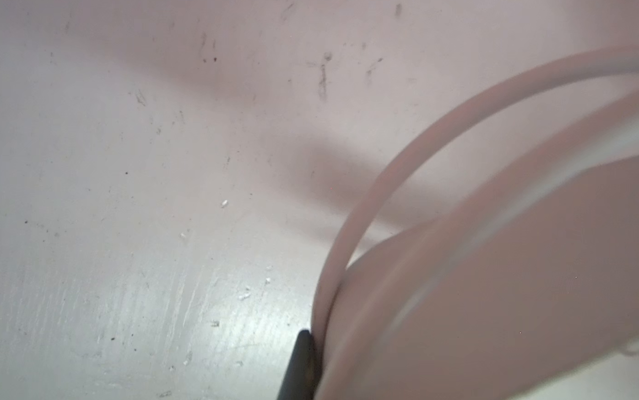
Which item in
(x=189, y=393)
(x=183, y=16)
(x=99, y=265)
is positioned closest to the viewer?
(x=183, y=16)

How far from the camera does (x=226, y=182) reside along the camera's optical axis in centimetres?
15.8

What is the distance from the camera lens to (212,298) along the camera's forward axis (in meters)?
0.173

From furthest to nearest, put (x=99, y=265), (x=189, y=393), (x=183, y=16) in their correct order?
(x=189, y=393) > (x=99, y=265) > (x=183, y=16)

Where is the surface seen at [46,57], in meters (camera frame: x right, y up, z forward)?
(-0.116, 0.057, 0.126)

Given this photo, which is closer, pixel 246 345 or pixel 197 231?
pixel 197 231

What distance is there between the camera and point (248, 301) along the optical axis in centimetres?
17.8

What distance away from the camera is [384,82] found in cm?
16.3

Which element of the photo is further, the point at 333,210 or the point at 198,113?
the point at 333,210

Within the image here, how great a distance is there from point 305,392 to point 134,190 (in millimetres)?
124

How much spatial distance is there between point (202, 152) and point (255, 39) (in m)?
0.058

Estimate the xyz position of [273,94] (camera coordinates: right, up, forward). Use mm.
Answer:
(-23, 50, 151)

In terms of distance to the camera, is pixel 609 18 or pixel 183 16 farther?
pixel 609 18

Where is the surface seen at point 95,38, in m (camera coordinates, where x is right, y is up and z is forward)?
(-0.097, 0.066, 0.128)

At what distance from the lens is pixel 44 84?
12.9 centimetres

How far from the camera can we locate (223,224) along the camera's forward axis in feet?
0.535

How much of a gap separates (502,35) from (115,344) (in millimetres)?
266

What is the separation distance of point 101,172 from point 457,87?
0.628 ft

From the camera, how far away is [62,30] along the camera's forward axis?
0.125 metres

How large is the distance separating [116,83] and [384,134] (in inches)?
5.27

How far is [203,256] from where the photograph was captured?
16.5 centimetres

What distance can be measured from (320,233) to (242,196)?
0.048 meters

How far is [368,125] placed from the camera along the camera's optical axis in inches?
6.58
